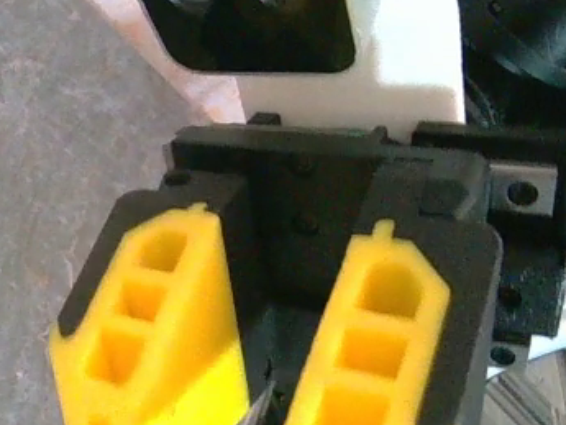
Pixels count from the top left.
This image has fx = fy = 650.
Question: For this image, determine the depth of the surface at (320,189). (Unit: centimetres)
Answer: About 14 cm

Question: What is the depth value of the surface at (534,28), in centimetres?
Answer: About 19 cm

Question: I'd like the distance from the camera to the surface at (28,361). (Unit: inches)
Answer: About 16 in

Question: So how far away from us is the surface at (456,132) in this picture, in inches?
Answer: About 6 in

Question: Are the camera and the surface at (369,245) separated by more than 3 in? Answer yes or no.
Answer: Yes

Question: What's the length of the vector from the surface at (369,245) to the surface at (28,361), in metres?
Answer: About 0.36 m

